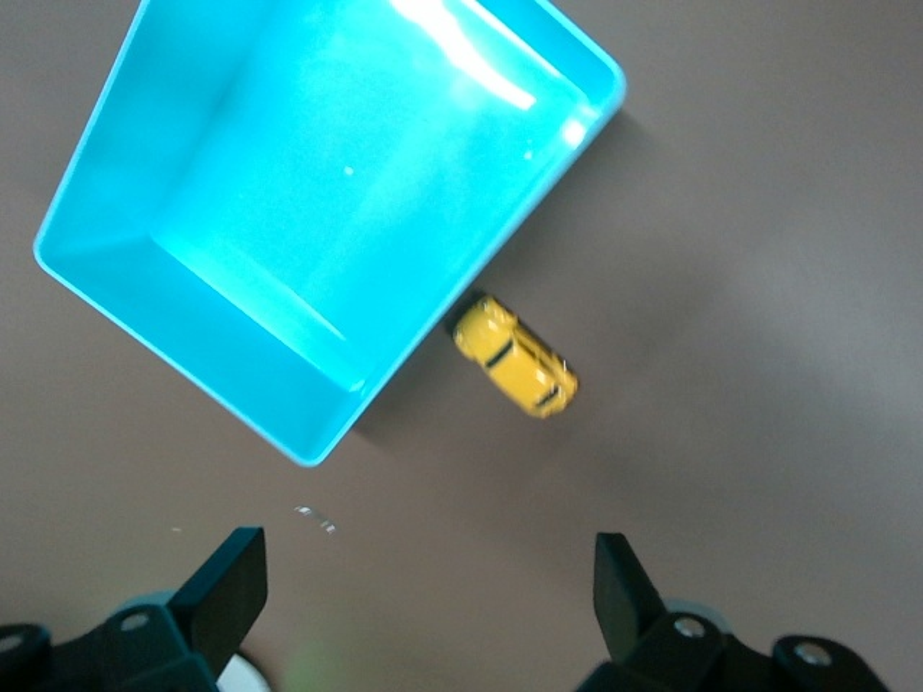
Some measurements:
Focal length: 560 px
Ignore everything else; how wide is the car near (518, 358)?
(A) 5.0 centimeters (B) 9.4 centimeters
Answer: A
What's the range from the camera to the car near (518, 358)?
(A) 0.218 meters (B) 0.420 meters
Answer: B
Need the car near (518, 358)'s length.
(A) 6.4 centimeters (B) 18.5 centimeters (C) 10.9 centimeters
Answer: C
